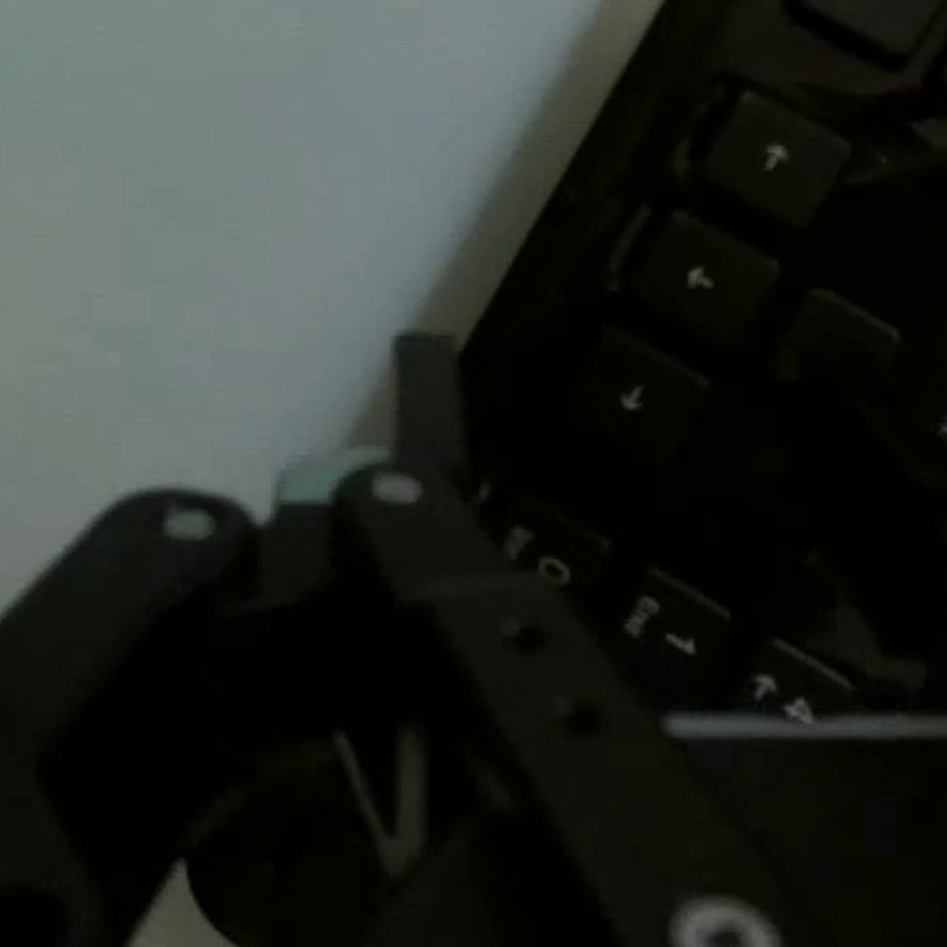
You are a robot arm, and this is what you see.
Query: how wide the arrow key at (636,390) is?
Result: 17 millimetres
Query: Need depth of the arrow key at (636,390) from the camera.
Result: 191 millimetres
